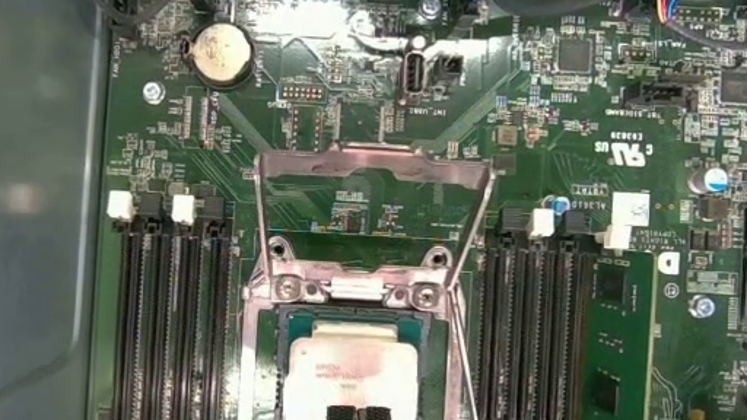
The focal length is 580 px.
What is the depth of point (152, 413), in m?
0.197
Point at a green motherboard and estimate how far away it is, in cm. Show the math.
Location: (629, 143)
Opposite edges: (100, 250), (744, 275)
Apparent size = √((744 − 100)² + (275 − 250)²) = 644 px
True size ≈ 22.4 cm
Depth = focal length × true size / apparent size = 580 × 22.4 / 644 = 20.2 cm
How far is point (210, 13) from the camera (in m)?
0.203
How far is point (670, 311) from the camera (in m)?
0.200
